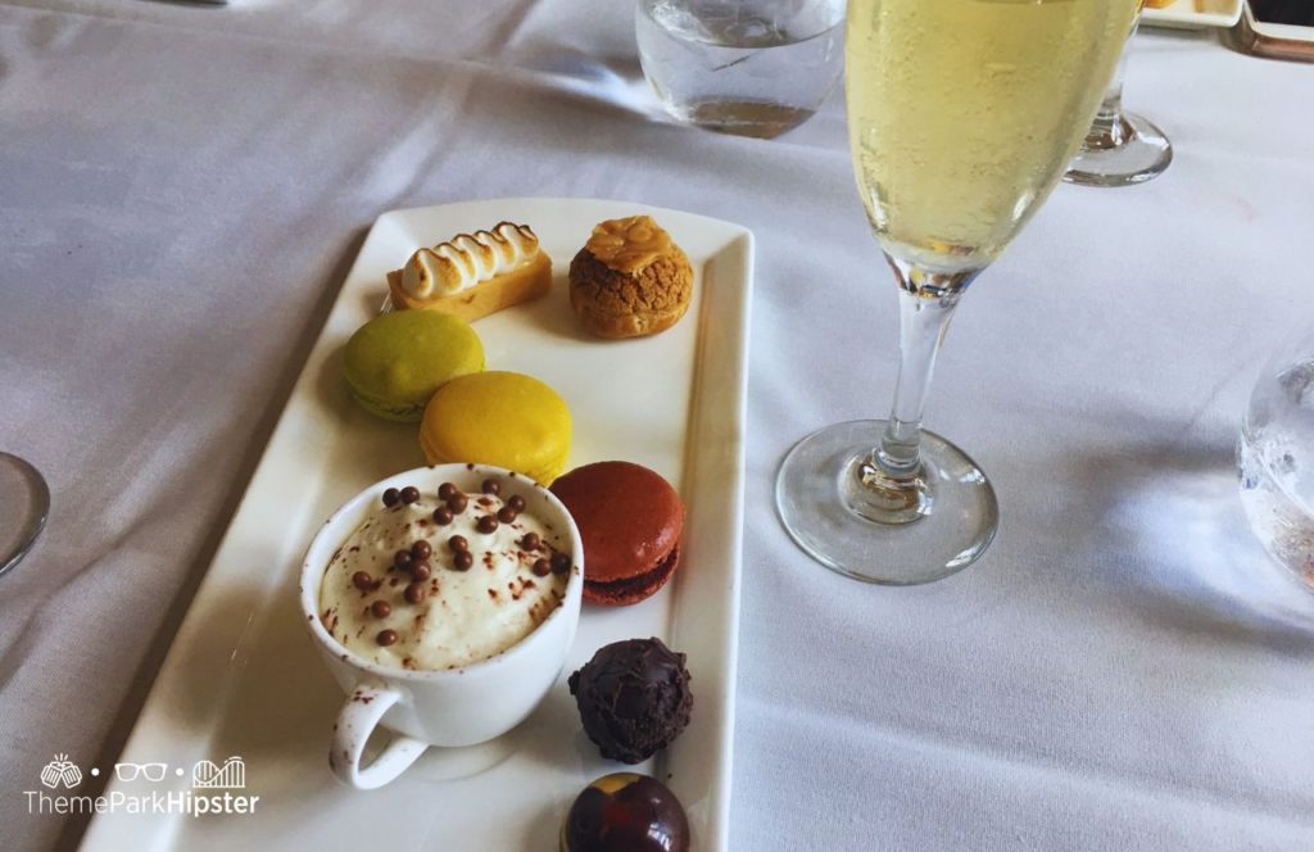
How broad is the red macaron @ column 622, row 529? Use centimetres. No need to be exact.
Answer:
4 cm
Would the white cup go between two walls 9.3 cm apart? Answer yes or no.
Answer:
Yes
Tell me the distance between the camera and the yellow macaron @ column 498, row 424. Use centimetres. No need to be exact.
Answer:
44 cm
The chocolate truffle @ column 633, row 698 — how wide is it in reality? Use centimetres. No need to be exact.
Answer:
3 cm
How much jaw opening does the green macaron @ column 407, row 361 require? Use centimetres. No need to be exact.
Answer:
4 cm
